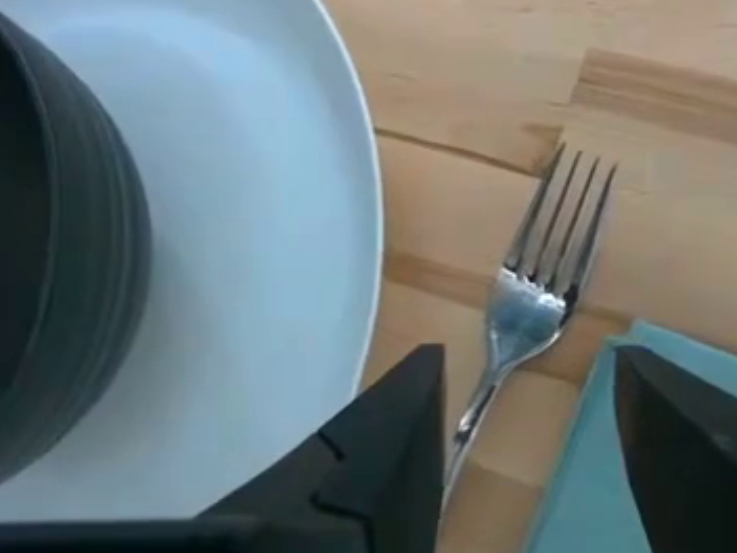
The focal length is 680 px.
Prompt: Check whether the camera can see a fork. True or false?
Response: True.

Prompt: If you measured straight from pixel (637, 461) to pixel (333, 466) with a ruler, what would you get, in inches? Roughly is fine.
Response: Around 2 inches.

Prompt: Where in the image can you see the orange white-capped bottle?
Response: Not in view.

